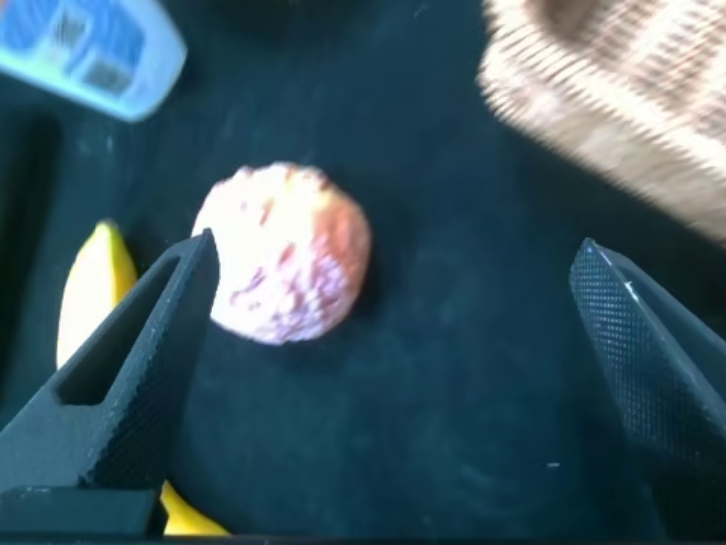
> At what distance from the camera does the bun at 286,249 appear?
~0.177 metres
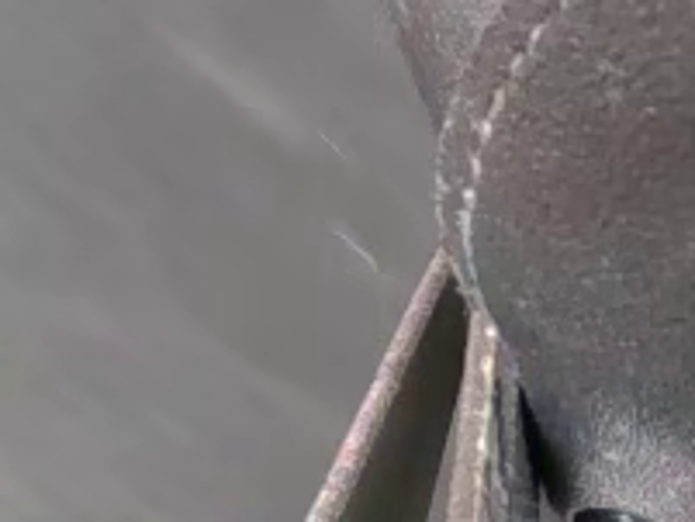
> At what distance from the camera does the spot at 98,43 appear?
~0.203 metres
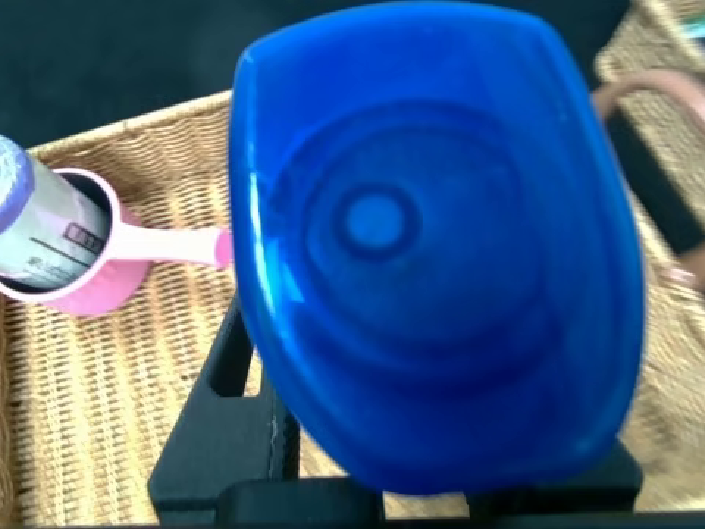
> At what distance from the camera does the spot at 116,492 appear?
~0.272 metres
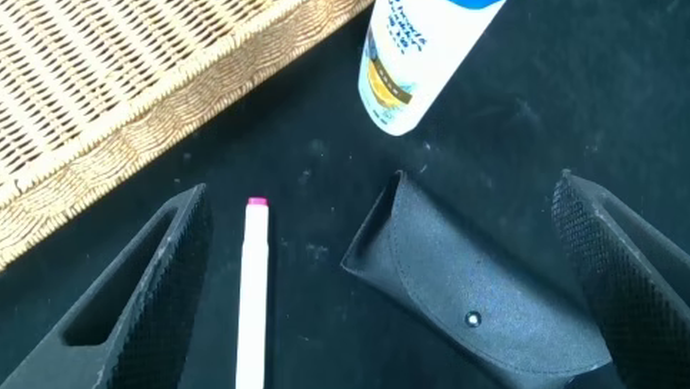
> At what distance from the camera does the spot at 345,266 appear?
~0.295 metres
